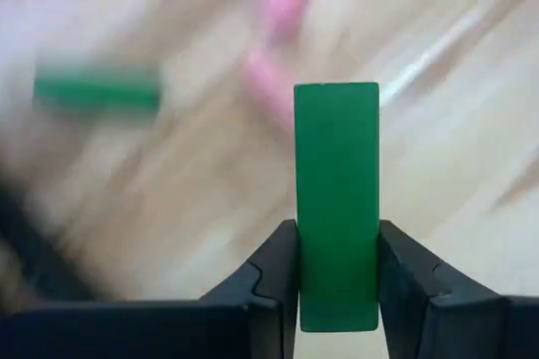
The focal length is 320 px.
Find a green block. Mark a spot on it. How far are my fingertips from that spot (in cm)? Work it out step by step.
Where the fingertips would meet: pixel (334, 238), depth ≈ 11.0 cm
Green block: pixel (334, 106), depth ≈ 8.4 cm
Forward = object depth − fingertip depth = 8.4 − 11.0 = -2.6 cm
Right of the fingertips ≈ -0.2 cm
Down from the fingertips ≈ -3.9 cm
Straight-line distance = √(forward² + right² + down²) = √((-2.6)² + (-0.2)² + (-3.9)²) = 4.7 cm
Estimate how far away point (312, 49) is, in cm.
22.0
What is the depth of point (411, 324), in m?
0.068
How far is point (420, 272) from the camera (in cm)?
7.0
